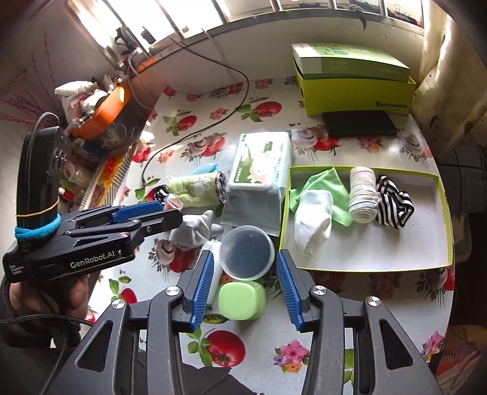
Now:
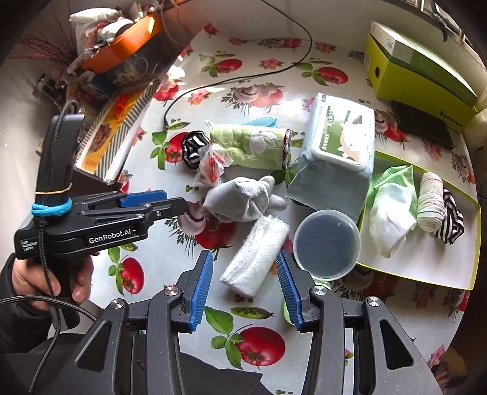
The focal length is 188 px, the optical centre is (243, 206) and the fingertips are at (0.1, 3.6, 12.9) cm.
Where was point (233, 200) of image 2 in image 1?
[183, 232]
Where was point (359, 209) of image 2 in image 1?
[278, 220]
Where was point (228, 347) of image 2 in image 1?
[200, 350]
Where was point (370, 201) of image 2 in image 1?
[294, 211]
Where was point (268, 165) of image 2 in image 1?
[211, 202]
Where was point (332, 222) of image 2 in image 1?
[246, 235]
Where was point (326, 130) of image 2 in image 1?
[240, 165]
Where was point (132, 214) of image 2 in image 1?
[116, 232]
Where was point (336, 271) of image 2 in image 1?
[255, 272]
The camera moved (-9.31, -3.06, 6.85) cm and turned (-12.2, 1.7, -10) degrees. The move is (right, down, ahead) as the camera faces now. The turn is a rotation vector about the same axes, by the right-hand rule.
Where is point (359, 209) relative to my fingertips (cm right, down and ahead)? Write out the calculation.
Same point in image 1: (278, 220)
Lens distortion: too large to triangulate
Depth by eye: about 18.7 cm
Right of the camera: about 13.4 cm
Down from the camera: about 0.3 cm
Offset = (right, down, depth) - fingertips = (13.4, 0.3, 18.7) - (0.1, 3.6, 12.9) = (13.3, -3.3, 5.8) cm
Would closing now pinch that exact spot? no
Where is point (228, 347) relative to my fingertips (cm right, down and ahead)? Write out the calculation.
Same point in image 1: (200, 350)
Lens distortion: too large to triangulate
Depth by eye: about 21.1 cm
Right of the camera: about -2.1 cm
Down from the camera: about 20.0 cm
Offset = (right, down, depth) - fingertips = (-2.1, 20.0, 21.1) - (0.1, 3.6, 12.9) = (-2.2, 16.4, 8.2) cm
Would closing now pinch that exact spot? no
